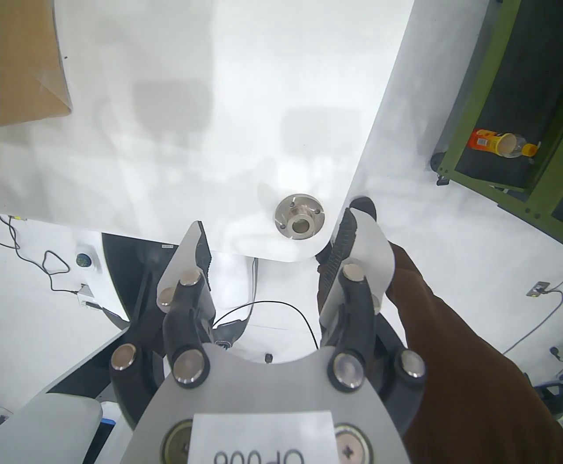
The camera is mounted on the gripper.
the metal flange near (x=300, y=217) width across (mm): 57
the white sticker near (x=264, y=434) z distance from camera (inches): 1.7
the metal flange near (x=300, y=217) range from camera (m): 0.223
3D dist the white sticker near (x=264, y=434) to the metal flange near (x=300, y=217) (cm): 19.0
